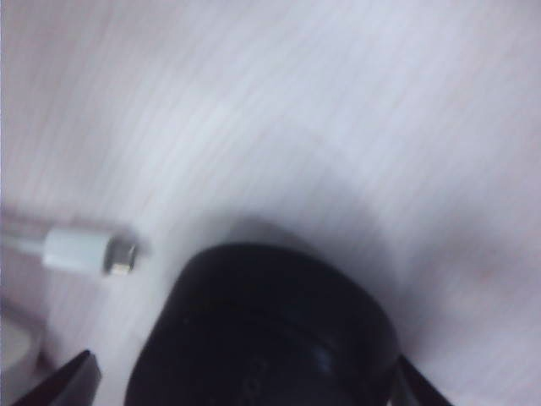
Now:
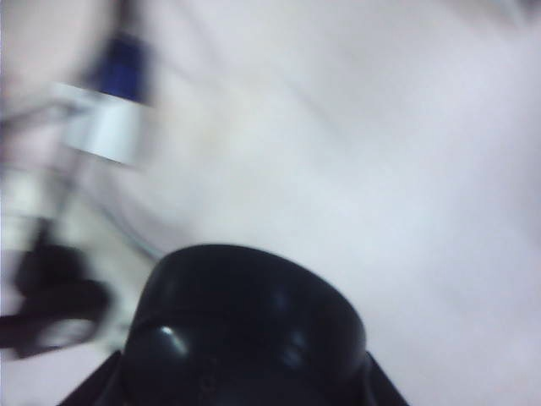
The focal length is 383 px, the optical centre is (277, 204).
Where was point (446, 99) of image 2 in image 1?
out of view
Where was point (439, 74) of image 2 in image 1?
out of view
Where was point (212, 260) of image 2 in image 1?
on the gripper
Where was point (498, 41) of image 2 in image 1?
out of view
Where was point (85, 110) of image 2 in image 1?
out of view
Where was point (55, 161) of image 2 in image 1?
out of view
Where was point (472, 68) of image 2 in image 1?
out of view
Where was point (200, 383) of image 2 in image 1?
on the gripper
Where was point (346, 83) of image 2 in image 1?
out of view
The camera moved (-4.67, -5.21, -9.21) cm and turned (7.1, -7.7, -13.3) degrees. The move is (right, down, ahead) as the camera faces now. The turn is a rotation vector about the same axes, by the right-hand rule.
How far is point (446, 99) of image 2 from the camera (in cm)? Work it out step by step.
Same point in image 1: out of view, so can't triangulate
Depth: about 17.3 cm
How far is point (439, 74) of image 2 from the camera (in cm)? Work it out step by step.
Same point in image 1: out of view, so can't triangulate
Depth: about 17.3 cm
